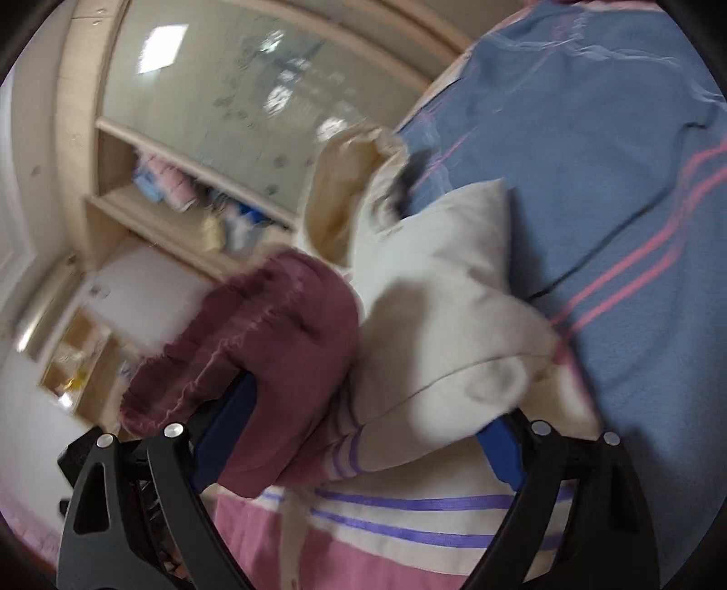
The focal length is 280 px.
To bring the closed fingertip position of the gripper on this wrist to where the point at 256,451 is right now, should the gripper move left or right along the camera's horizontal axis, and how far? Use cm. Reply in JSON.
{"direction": "left", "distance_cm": 5.2}

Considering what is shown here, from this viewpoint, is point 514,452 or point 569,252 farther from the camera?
point 569,252

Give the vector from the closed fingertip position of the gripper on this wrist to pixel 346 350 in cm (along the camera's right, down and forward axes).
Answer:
(-0.8, -1.1, 0.7)

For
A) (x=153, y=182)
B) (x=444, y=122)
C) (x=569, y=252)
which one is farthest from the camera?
(x=153, y=182)

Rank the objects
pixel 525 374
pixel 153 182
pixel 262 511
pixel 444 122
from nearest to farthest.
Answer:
pixel 525 374 → pixel 262 511 → pixel 444 122 → pixel 153 182

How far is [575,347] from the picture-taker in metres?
0.112

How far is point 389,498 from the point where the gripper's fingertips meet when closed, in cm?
9.3

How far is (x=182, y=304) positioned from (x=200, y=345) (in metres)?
2.490

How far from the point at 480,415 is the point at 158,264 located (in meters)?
2.825

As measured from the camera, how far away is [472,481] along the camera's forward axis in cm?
10.2

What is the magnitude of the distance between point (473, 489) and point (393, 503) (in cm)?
6.4

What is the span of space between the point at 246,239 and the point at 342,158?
3.699 ft

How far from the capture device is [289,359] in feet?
0.379

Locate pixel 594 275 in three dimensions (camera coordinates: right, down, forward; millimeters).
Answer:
(131, -12, 117)

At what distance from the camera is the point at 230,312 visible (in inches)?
4.54

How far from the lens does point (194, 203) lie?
1.193 meters

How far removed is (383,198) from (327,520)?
16.15 inches

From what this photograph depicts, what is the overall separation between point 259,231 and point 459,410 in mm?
1418

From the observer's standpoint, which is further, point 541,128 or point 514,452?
point 541,128

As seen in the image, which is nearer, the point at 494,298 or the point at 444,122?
the point at 494,298

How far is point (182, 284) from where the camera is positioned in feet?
7.181

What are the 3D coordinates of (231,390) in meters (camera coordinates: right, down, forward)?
(-0.047, 0.034, 0.092)

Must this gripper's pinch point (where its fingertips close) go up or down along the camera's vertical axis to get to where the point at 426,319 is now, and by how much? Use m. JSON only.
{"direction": "up", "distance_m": 0.026}

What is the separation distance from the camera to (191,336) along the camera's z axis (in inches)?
4.22

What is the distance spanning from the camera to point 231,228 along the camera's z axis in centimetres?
135.0

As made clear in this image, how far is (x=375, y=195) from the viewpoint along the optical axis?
0.421m

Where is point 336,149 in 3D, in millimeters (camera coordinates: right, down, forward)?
(-41, -251, 432)
